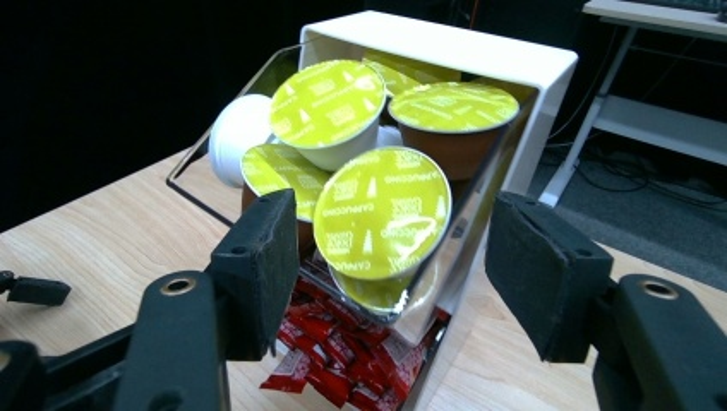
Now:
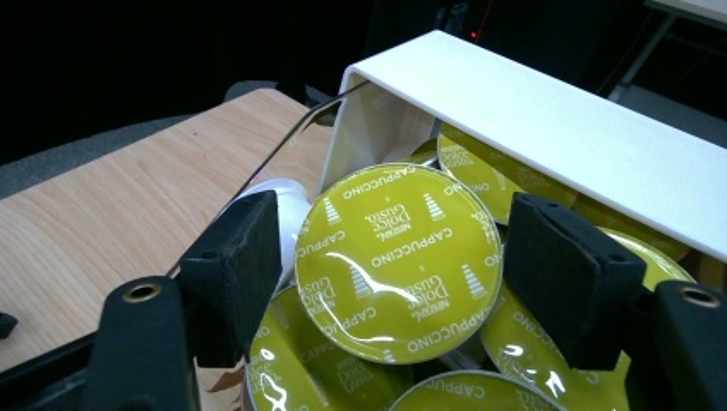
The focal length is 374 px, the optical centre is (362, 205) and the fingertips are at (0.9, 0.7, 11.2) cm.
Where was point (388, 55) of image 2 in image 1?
[335, 21]
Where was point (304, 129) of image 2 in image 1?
[276, 63]
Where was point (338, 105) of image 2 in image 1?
[299, 49]
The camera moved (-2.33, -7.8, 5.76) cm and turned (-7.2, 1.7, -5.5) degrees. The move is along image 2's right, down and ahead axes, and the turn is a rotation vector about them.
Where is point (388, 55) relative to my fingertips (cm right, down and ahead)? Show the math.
Same point in image 1: (335, 21)
Lens distortion: small
With the camera's turn undone = (335, 21) rotated by (7.2, -1.7, 5.5) degrees = (343, -44)
Parallax in y = -44 - 55 = -99 px
Pixels from centre = -44 - 205 = -249 px
Depth = (focal length × move down - pixels from centre × move ahead) / parallax = (374 × (-7.8) - (-249) × 5.76) / (-99) = (-2917.2 - (-1434.24)) / (-99) = -1482.96 / (-99) = 15.0 cm
Right of the camera = (x - centre x) × depth / focal length = (388 - 362) × 15.0 / 374 = 1.0 cm
Down from the camera = (y - centre y) × depth / focal length = (55 - 205) × 15.0 / 374 = -6.0 cm
Offset = (right, down, depth) - fingertips = (1.0, -6.0, 15.0) - (0.9, 0.7, 11.2) = (0.1, -6.7, 3.8) cm
Between the fingers? no
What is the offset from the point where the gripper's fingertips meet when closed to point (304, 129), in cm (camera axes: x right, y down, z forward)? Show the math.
Same point in image 1: (276, 63)
Lens distortion: small
With the camera's turn undone = (276, 63) rotated by (7.2, -1.7, 5.5) degrees = (276, -4)
Parallax in y = -4 - 129 = -133 px
Pixels from centre = -4 - 205 = -209 px
Depth = (focal length × move down - pixels from centre × move ahead) / parallax = (374 × (-7.8) - (-209) × 5.76) / (-133) = (-2917.2 - (-1203.84)) / (-133) = -1713.36 / (-133) = 12.9 cm
Right of the camera = (x - centre x) × depth / focal length = (304 - 362) × 12.9 / 374 = -2.0 cm
Down from the camera = (y - centre y) × depth / focal length = (129 - 205) × 12.9 / 374 = -2.6 cm
Offset = (right, down, depth) - fingertips = (-2.0, -2.6, 12.9) - (0.9, 0.7, 11.2) = (-2.9, -3.3, 1.7) cm
Between the fingers? no
